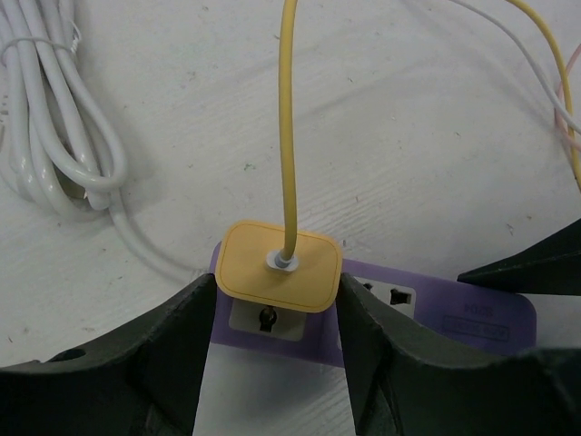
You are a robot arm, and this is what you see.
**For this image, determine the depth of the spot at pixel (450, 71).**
9.0 inches

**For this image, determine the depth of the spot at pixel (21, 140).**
6.3 inches

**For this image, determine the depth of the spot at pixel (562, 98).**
9.2 inches

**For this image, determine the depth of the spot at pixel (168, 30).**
8.6 inches

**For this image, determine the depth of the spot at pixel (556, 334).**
7.8 inches

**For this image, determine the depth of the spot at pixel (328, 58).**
8.8 inches

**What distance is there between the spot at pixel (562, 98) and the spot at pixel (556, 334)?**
6.0 inches

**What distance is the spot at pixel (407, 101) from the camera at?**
8.7 inches

